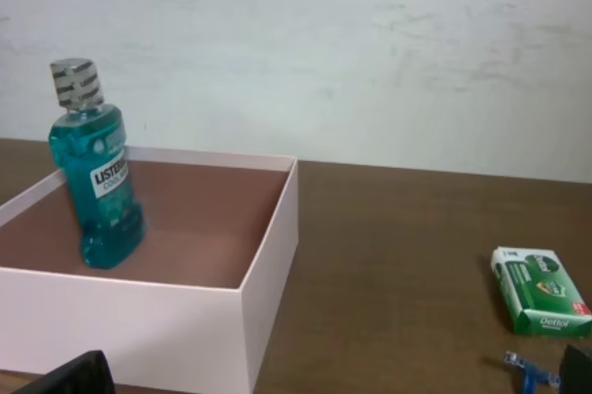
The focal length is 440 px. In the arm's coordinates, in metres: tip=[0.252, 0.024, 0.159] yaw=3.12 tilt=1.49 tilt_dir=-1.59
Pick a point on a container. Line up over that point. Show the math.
Container: pixel (126, 311)
Where the gripper would land: below the image
Offset right in the image ≈ -0.112 m
Offset up in the image ≈ 0.127 m
Image right, in the arm's axes = (cos(yaw), sin(yaw)) = (cos(3.12), sin(3.12)) = (-1.000, 0.022)
Image up, in the arm's axes = (-sin(yaw), cos(yaw)) = (-0.022, -1.000)
Move = offset right × image right + offset up × image up = -0.112 × (-1.000, 0.022) + 0.127 × (-0.022, -1.000) = (0.109, -0.129) m
Target = tip + move = (0.252, 0.024) + (0.109, -0.129) = (0.361, -0.105) m
Length of the move = √(0.109² + (-0.129)²) = 0.169 m
Lined up already (within 0.02 m)? 0.169 ≥ 0.02, so no
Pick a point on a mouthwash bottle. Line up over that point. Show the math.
Mouthwash bottle: pixel (98, 173)
Where the gripper would land: below the image
Offset right in the image ≈ -0.181 m
Offset up in the image ≈ 0.256 m
Image right, in the arm's axes = (cos(yaw), sin(yaw)) = (cos(3.12), sin(3.12)) = (-1.000, 0.022)
Image up, in the arm's axes = (-sin(yaw), cos(yaw)) = (-0.022, -1.000)
Move = offset right × image right + offset up × image up = -0.181 × (-1.000, 0.022) + 0.256 × (-0.022, -1.000) = (0.175, -0.260) m
Target = tip + move = (0.252, 0.024) + (0.175, -0.260) = (0.427, -0.236) m
Length of the move = √(0.175² + (-0.260)²) = 0.313 m
Lined up already (within 0.02 m)? 0.313 ≥ 0.02, so no
